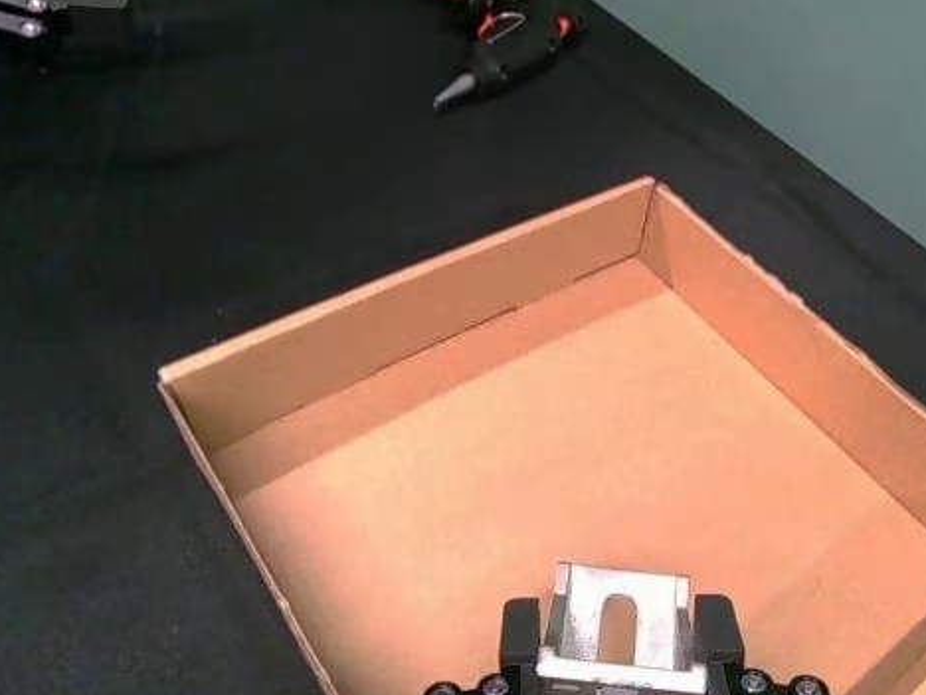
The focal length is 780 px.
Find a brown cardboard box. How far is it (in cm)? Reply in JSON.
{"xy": [588, 385], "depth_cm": 29.8}
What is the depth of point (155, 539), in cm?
23.9
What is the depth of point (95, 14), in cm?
25.7
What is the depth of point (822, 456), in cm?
29.2
